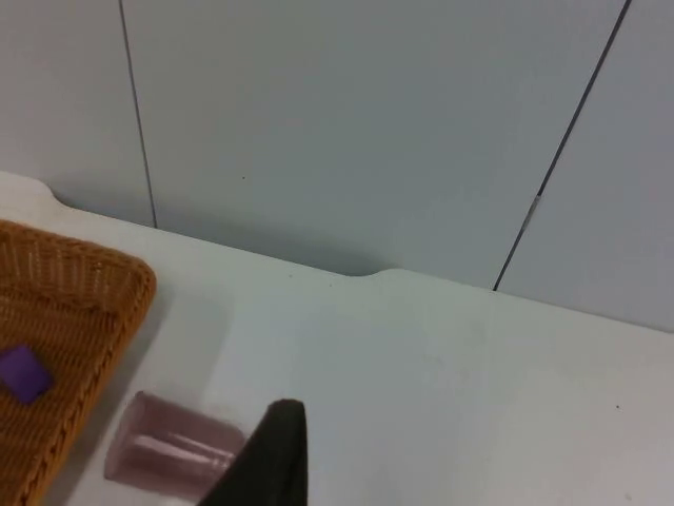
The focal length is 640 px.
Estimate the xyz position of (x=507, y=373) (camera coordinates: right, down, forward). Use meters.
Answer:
(0.173, 0.104, 0.651)

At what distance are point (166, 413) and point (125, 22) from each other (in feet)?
1.092

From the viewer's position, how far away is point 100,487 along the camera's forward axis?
1.734 ft

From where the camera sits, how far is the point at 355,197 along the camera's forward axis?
65.9cm

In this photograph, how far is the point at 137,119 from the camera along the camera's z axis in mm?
643

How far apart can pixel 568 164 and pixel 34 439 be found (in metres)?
0.511

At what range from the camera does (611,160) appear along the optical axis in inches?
21.68

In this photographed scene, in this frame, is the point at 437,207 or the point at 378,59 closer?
the point at 378,59

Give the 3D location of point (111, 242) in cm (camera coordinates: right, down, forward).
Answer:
(-24.8, -3.1, 71.3)

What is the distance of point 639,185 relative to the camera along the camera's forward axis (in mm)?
564

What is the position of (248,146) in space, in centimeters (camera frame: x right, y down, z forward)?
(-8.7, -12.4, 63.6)

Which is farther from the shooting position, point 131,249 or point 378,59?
point 131,249

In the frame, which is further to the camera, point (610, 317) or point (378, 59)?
point (610, 317)

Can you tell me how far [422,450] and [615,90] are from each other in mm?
342

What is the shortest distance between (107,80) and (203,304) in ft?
0.772

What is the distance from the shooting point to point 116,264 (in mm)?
602

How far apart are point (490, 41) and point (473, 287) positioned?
1.008 feet

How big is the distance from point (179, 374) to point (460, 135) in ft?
1.114

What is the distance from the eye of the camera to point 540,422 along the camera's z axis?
2.025ft

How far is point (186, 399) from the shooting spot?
1.942ft

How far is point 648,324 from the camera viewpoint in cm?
71.1
